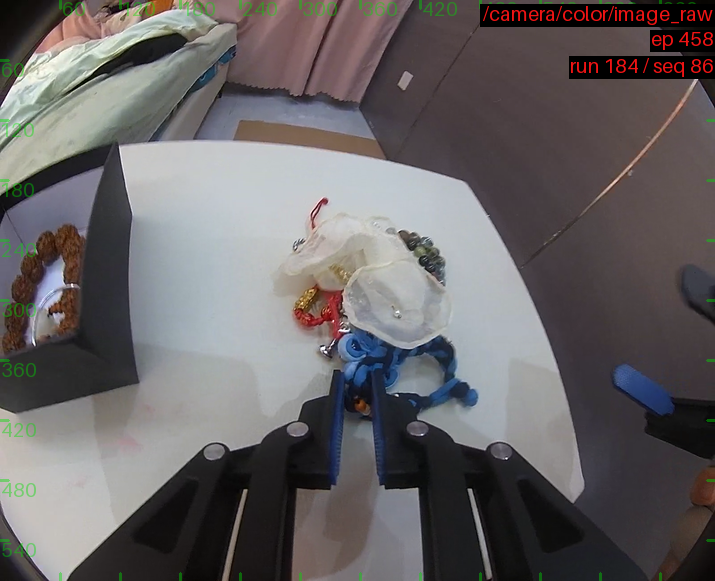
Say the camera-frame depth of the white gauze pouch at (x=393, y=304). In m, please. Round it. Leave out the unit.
0.14
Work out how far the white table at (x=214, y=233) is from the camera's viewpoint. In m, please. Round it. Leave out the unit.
0.15
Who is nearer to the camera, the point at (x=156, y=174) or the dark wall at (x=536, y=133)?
point at (x=156, y=174)
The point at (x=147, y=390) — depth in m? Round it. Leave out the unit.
0.10
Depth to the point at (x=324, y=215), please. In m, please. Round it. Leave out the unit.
0.19
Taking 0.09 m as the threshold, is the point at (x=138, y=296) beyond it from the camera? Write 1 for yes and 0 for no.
1
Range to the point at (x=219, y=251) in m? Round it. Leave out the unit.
0.15
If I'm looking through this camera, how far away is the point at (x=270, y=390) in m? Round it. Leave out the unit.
0.12
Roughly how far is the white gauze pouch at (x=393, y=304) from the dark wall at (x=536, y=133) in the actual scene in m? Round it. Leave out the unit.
0.70
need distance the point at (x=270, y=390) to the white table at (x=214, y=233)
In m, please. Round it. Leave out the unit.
0.10
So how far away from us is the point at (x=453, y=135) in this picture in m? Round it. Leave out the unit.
0.75
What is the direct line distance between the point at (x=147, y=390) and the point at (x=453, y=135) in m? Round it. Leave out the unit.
0.99
